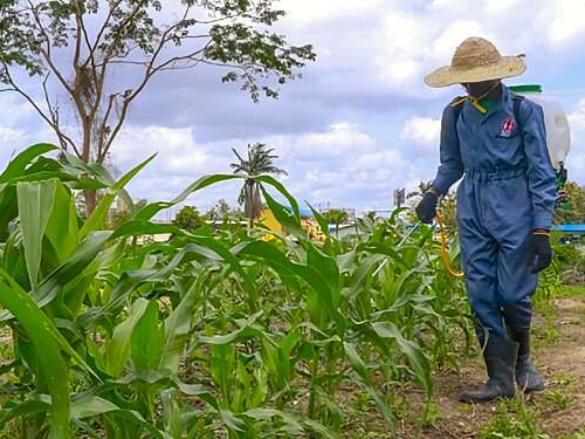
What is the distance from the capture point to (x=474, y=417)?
3.57m

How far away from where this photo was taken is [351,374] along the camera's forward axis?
113 inches

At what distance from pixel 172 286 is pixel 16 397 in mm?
619

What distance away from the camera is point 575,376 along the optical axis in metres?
4.37

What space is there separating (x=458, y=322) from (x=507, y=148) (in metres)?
1.08

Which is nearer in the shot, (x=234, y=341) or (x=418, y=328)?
(x=234, y=341)

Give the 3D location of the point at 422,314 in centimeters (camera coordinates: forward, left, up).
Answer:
(385, -56, -41)

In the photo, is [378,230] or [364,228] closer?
[378,230]

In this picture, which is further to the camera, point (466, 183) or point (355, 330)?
point (466, 183)

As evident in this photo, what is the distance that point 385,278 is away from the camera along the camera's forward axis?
399 cm

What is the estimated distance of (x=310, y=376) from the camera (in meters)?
2.81

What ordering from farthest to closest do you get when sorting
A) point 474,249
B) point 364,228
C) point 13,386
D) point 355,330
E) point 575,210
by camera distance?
point 575,210 → point 364,228 → point 474,249 → point 355,330 → point 13,386

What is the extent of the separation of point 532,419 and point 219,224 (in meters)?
2.15

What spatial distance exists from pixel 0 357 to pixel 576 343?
3.38 m

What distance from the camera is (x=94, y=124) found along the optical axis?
18.4 metres

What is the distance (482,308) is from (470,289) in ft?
0.32

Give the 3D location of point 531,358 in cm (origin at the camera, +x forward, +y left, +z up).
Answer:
(496, -132, -77)

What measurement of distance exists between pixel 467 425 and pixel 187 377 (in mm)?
1105

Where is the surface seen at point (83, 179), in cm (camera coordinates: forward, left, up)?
(191, 45, 9)

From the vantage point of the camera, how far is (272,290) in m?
4.07

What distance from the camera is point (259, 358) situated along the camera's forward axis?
2616 millimetres

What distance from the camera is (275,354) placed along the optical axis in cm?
256

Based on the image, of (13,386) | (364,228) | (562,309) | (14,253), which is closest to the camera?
(14,253)
